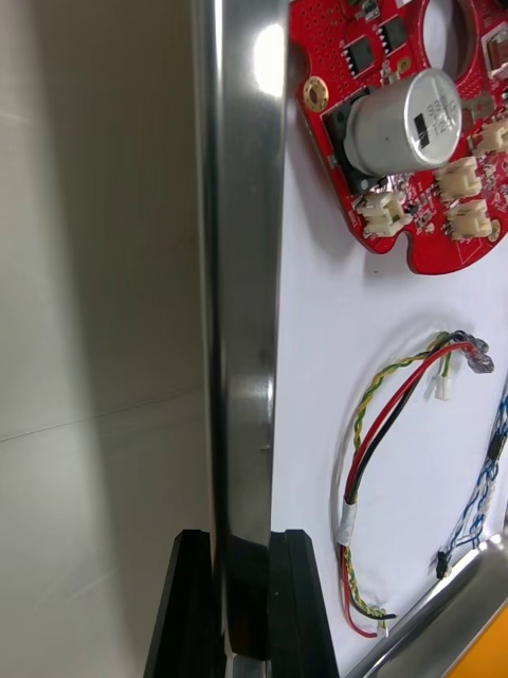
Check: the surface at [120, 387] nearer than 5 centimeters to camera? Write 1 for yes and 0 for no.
0

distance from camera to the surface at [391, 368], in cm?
About 17.5 centimeters.

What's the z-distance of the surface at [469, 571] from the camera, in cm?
About 31.5 centimeters.

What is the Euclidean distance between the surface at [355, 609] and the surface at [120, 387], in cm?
About 21.6 centimeters.

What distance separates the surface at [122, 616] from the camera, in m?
About 0.139 meters.

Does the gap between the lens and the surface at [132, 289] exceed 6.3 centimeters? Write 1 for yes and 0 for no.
1

